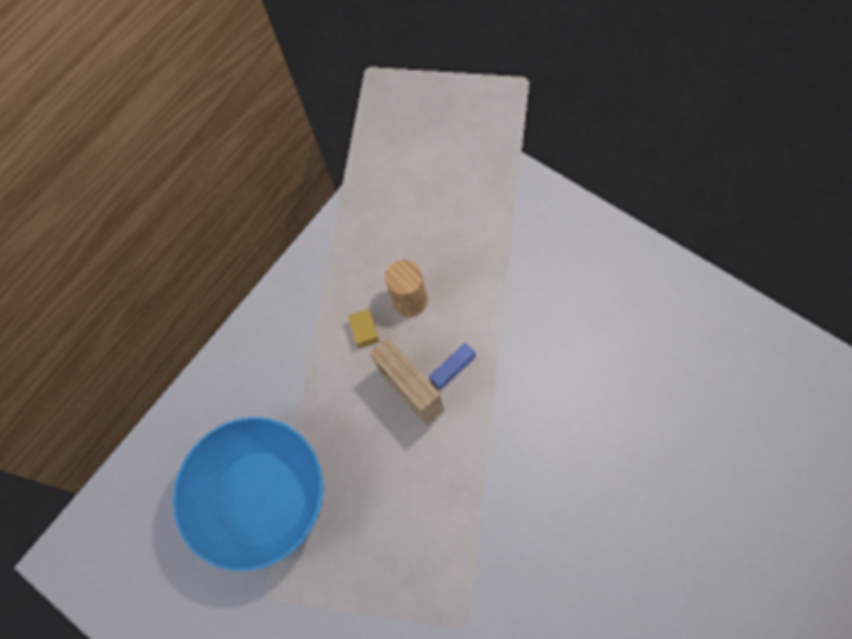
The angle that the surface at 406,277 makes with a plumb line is 90 deg.
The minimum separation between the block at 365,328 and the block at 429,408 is 2.6 centimeters.
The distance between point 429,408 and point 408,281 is 13.5 centimeters.
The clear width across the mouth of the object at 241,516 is 14.4 centimeters.
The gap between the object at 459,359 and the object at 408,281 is 6.4 centimeters.
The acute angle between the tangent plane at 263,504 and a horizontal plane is 0 deg.
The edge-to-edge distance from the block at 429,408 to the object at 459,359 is 1.0 centimeters.
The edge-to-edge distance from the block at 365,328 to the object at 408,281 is 2.7 centimeters.
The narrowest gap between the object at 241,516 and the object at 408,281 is 17.1 centimeters.
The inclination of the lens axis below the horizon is 69 deg.
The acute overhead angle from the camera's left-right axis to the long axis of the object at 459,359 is 43 deg.
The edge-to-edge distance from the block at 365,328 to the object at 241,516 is 11.7 centimeters.
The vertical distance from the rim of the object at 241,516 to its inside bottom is 4.6 centimeters.
